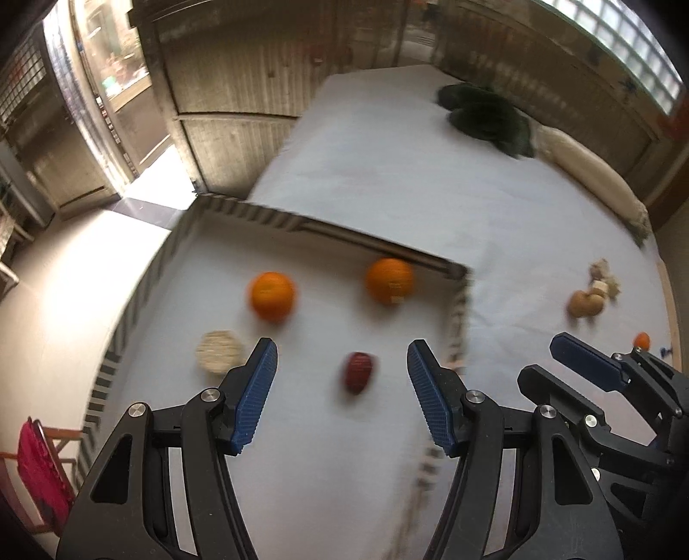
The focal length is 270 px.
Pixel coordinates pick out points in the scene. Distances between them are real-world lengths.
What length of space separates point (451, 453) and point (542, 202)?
352 millimetres

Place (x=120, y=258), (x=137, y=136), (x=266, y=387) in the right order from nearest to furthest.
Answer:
1. (x=266, y=387)
2. (x=120, y=258)
3. (x=137, y=136)

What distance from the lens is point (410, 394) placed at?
0.542 ft

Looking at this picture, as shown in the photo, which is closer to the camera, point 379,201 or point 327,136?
point 379,201

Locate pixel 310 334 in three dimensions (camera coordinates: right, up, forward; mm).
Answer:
(-22, -36, 181)

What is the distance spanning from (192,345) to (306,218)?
0.126 m

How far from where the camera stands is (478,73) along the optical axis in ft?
1.265

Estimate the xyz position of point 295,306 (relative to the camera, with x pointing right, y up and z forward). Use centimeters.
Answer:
(-3.1, -1.6, 17.6)

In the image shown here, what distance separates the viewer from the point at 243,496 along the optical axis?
0.414ft

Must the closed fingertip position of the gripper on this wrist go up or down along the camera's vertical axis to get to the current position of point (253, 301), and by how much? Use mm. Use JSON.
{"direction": "up", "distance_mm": 22}

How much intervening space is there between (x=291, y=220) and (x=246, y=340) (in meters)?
0.092

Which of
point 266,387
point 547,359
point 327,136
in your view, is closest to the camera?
point 266,387

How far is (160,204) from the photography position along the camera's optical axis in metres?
1.237

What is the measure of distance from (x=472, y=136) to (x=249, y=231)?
33.8 cm

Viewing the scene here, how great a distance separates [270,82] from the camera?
0.556 m

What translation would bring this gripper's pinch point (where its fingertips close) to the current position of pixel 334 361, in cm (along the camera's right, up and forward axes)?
(-0.5, -1.9, 4.3)

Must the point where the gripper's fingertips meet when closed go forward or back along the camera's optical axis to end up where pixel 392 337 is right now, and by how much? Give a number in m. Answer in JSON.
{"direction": "forward", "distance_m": 0.052}

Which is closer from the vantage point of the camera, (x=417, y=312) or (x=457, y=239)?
(x=417, y=312)

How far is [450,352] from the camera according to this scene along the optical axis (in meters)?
0.163

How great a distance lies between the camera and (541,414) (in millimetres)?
60

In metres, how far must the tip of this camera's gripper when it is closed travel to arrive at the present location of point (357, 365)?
0.032

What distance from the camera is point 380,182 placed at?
0.834 feet

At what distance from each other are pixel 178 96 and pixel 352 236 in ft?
3.086

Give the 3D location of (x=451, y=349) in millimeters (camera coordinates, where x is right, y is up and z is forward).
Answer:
(73, -45, 163)

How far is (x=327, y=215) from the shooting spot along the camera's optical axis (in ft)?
0.757

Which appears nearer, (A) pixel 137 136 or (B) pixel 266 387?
(B) pixel 266 387
